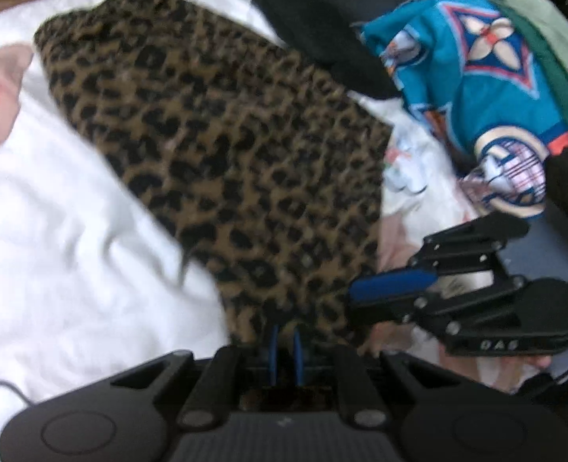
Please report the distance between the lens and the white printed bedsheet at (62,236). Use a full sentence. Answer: From the lens, the white printed bedsheet at (62,236) is about 0.137 m away.
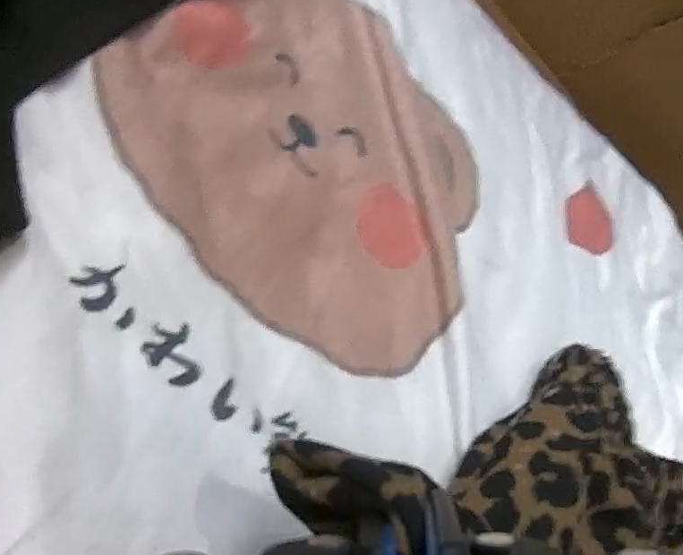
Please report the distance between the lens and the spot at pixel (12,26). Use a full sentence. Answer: From the lens, the spot at pixel (12,26) is about 0.160 m away.
